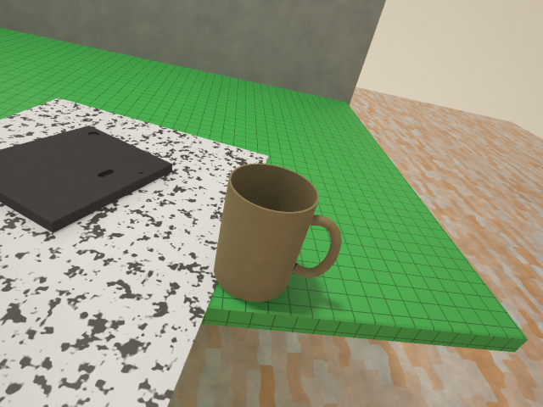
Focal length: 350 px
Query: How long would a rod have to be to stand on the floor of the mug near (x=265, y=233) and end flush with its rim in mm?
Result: 104
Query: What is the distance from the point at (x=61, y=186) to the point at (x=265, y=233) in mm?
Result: 257
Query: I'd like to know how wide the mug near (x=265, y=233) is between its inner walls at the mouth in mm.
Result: 78
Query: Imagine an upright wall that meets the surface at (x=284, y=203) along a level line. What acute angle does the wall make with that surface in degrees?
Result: 0
